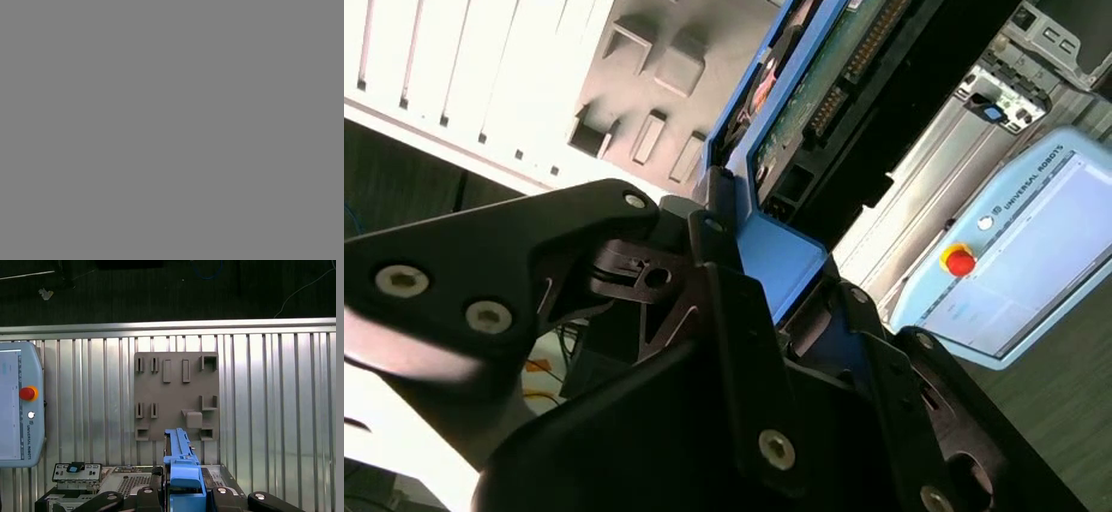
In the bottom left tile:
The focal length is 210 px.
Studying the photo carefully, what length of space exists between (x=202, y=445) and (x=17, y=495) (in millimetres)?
484

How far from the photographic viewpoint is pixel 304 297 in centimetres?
133.4

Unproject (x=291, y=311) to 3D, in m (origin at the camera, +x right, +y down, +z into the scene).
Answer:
(0.801, -0.499, 1.332)

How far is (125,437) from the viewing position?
51.7 centimetres

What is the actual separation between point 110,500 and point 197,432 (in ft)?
1.393

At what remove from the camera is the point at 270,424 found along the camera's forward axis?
0.515 metres

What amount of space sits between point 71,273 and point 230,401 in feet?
4.550

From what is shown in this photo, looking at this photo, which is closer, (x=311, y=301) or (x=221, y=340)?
(x=221, y=340)

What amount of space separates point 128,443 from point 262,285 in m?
1.347

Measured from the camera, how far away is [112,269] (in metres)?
1.342

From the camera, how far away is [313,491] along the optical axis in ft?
1.687

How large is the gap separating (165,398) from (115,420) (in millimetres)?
135

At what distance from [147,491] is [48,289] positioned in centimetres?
161.7

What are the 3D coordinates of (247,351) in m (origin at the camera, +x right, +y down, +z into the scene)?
(0.200, -0.094, 0.517)

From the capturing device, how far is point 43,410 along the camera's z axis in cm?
48.2

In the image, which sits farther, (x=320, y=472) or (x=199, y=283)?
(x=199, y=283)

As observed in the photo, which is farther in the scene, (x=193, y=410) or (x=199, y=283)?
(x=199, y=283)

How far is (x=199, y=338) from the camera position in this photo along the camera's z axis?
1.704ft

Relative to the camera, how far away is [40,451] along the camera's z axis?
480 mm

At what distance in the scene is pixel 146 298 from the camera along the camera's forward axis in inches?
52.69

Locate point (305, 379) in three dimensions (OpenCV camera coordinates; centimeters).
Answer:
(34.3, -2.4, 51.4)
